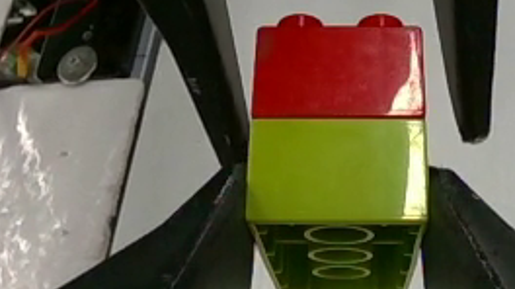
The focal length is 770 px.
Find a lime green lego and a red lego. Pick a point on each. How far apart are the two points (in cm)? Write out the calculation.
Lime green lego: pixel (338, 172), depth ~ 13.4 cm
Red lego: pixel (338, 69), depth ~ 14.2 cm
Gap in the image plane ~ 1.8 cm
Depth gap = 14.2 - 13.4 = 0.8 cm
Total distance = sqrt(gap in the image plane**2 + depth gap**2) = sqrt(1.8**2 + 0.8**2) = 2.0 cm
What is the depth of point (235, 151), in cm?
17.2
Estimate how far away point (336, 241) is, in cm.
14.1
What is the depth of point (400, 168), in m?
0.133
